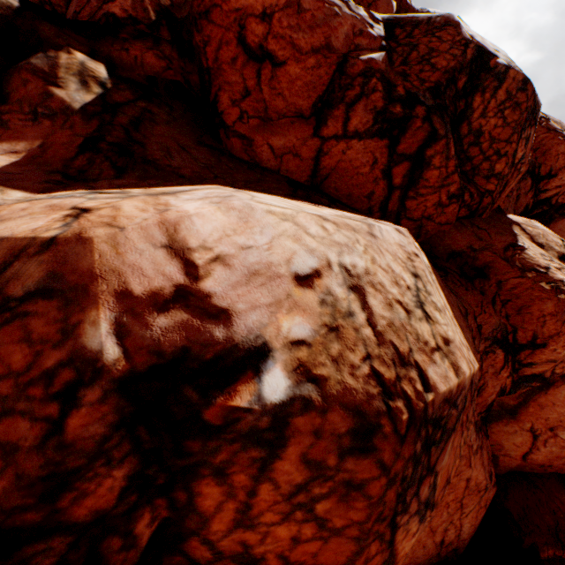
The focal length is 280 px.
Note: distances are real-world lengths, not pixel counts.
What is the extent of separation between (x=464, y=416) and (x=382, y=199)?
834cm

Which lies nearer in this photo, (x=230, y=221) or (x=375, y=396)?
(x=375, y=396)

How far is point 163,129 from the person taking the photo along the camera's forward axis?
9.72 m

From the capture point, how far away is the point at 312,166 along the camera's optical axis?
1067 centimetres

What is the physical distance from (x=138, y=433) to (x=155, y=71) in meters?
13.0

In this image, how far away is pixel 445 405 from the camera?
463 cm

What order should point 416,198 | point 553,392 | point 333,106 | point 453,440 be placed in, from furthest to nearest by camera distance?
point 553,392
point 416,198
point 333,106
point 453,440

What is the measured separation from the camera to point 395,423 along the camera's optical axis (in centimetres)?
354

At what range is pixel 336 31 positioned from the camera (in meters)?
9.91

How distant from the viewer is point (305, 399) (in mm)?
3299

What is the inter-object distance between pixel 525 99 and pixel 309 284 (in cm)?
1438

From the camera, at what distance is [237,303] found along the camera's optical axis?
12.3 ft

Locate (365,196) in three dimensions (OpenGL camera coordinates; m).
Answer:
(3.37, 3.51, -11.52)

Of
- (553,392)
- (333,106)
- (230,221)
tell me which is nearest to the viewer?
(230,221)

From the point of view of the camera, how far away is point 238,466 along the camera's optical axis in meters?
3.38

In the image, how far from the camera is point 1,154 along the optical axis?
7113 millimetres

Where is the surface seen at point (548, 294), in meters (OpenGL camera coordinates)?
(10.90, -0.49, -11.57)

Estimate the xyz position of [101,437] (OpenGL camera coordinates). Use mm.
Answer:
(-1819, -1561, -2846)

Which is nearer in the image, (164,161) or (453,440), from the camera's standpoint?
(453,440)

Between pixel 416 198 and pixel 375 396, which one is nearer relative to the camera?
pixel 375 396

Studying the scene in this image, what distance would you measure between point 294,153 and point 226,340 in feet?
29.6

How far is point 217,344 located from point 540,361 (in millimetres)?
15256

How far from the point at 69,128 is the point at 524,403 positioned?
23.0 meters
